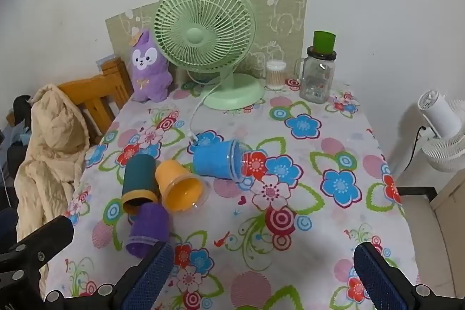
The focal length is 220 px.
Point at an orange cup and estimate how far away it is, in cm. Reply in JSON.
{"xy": [184, 191], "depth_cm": 35.1}
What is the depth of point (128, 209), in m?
0.326
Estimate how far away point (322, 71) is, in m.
0.458
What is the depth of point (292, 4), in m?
0.430
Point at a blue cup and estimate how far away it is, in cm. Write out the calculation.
Pixel: (223, 159)
Opposite edges: (216, 177), (223, 141)
Size in pixels = √((223 − 216)² + (177 − 141)²) = 37 px
True size ≈ 6.2 cm
Depth = focal length × true size ÷ size in pixels = 220 × 6.2 ÷ 37 = 36.9 cm
